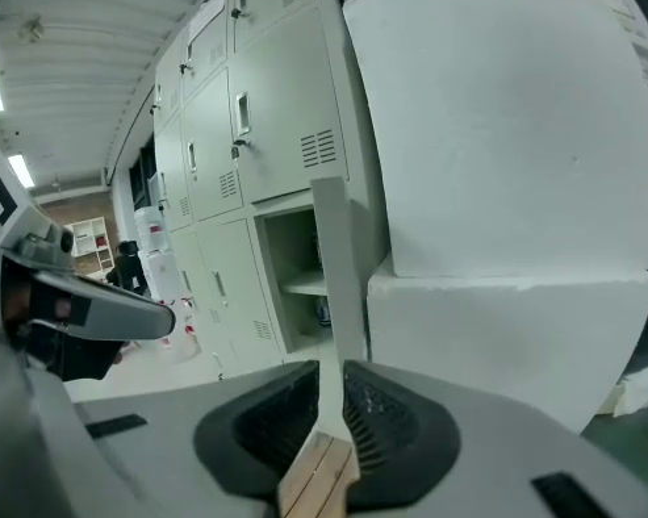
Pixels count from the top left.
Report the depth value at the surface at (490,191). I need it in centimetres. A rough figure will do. 21 cm
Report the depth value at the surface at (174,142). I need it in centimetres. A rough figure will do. 58 cm
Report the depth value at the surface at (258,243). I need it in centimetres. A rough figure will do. 48 cm
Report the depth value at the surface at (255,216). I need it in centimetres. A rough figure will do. 47 cm
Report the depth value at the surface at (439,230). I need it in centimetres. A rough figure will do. 25 cm
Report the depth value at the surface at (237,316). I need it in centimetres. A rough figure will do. 64 cm
